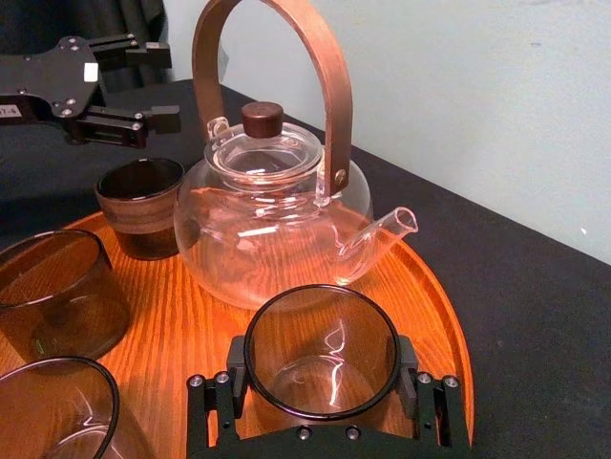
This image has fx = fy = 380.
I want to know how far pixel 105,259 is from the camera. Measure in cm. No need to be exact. approx. 22 cm
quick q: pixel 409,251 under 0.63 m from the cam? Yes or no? yes
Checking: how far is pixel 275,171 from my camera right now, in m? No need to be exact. approx. 0.22 m
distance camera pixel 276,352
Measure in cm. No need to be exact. approx. 19 cm
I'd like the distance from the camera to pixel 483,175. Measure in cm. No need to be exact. approx. 36 cm
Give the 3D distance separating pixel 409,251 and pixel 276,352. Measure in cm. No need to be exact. approx. 14 cm
